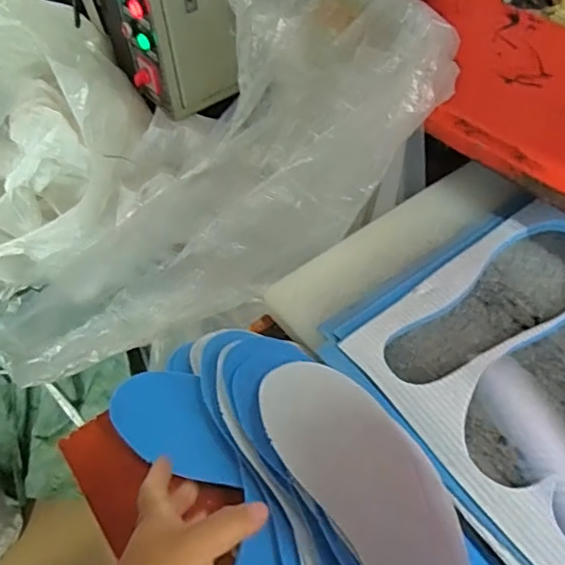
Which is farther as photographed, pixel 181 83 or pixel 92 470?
pixel 181 83

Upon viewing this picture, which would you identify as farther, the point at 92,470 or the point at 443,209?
the point at 443,209

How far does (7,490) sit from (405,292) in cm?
124.8

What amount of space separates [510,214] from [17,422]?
112.3 centimetres

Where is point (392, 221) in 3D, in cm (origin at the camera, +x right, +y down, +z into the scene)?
(12.9, -7.1, 65.5)

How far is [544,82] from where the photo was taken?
528mm

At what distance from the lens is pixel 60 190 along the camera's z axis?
113.9cm

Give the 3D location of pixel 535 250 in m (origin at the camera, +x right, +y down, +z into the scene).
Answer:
(0.274, -0.035, 0.615)

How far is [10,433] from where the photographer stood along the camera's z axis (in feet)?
4.154

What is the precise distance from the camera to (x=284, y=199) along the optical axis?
58.4 cm

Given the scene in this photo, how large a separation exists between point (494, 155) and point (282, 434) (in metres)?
0.376

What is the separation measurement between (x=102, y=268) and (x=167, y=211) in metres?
0.114

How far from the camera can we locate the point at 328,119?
598mm

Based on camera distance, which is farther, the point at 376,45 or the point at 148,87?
the point at 148,87

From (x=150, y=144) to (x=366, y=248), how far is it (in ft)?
1.947

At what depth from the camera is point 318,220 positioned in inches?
23.47

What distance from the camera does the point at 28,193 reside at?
3.417 ft

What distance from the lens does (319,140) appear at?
0.601 m

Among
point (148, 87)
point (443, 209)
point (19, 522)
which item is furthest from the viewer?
point (19, 522)

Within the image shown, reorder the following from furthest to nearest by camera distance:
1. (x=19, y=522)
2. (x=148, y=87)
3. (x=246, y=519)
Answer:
(x=19, y=522) > (x=148, y=87) > (x=246, y=519)

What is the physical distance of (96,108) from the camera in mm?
960

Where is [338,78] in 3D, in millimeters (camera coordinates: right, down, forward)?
(60, -219, 591)

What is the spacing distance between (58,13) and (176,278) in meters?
0.774
